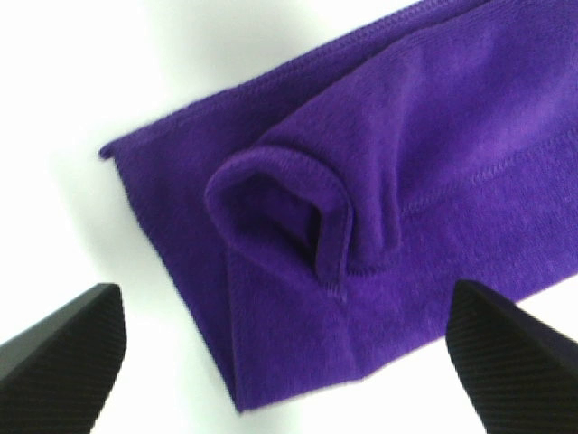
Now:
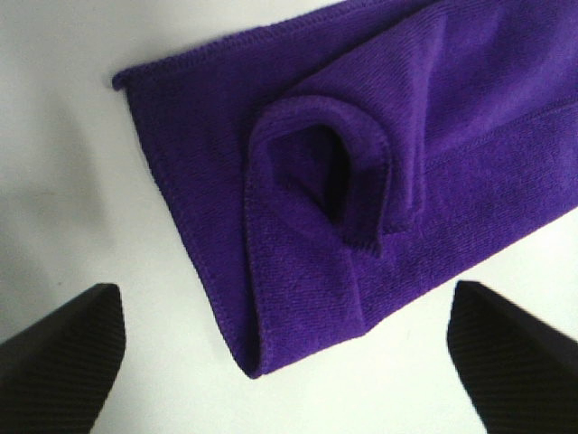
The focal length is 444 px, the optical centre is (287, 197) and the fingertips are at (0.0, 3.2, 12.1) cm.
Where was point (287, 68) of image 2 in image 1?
[255, 122]
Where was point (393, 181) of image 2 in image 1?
[355, 222]
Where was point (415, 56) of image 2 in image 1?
[375, 93]
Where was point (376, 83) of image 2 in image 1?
[326, 127]
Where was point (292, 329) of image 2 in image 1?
[269, 370]
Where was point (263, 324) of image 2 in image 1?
[239, 363]
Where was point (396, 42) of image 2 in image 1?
[354, 82]
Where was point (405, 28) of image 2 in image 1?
[367, 67]
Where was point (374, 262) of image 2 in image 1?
[374, 305]
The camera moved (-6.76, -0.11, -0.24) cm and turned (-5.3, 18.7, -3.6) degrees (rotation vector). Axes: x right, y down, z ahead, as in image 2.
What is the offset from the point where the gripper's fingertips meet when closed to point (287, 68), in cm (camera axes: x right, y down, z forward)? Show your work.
Match in image 1: (255, 122)
Lens distortion: small
With the camera's turn undone = (255, 122) rotated by (5.3, -18.7, 3.6) degrees = (105, 64)
Disparity in x = 105 - 287 = -182 px
Pixels from centre = 105 - 287 = -182 px
Depth = (focal length * move right - pixels from centre * move ahead) / disparity = (444 * (-6.76) - (-182) * (-0.24)) / (-182) = (-3001.44 - 43.68) / (-182) = -3045.12 / (-182) = 16.7 cm
Right of the camera = (x - centre x) * depth / focal length = (287 - 287) * 16.7 / 444 = 0.0 cm
Down from the camera = (y - centre y) * depth / focal length = (68 - 197) * 16.7 / 444 = -4.9 cm
From the fingertips = (right, down, depth) - fingertips = (0.0, -4.9, 16.7) - (0.0, 3.2, 12.1) = (0.0, -8.1, 4.6) cm
Would closing now pinch that exact spot? no
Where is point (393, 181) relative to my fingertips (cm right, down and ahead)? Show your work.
Match in image 1: (355, 222)
Lens distortion: small
With the camera's turn undone = (355, 222) rotated by (5.3, -18.7, 3.6) degrees = (208, 180)
Disparity in x = 208 - 393 = -185 px
Pixels from centre = 208 - 287 = -79 px
Depth = (focal length * move right - pixels from centre * move ahead) / disparity = (444 * (-6.76) - (-79) * (-0.24)) / (-185) = (-3001.44 - 18.96) / (-185) = -3020.4 / (-185) = 16.3 cm
Right of the camera = (x - centre x) * depth / focal length = (393 - 287) * 16.3 / 444 = 3.9 cm
Down from the camera = (y - centre y) * depth / focal length = (181 - 197) * 16.3 / 444 = -0.6 cm
From the fingertips = (right, down, depth) - fingertips = (3.9, -0.6, 16.3) - (0.0, 3.2, 12.1) = (3.9, -3.8, 4.2) cm
Would closing now pinch that exact spot? no
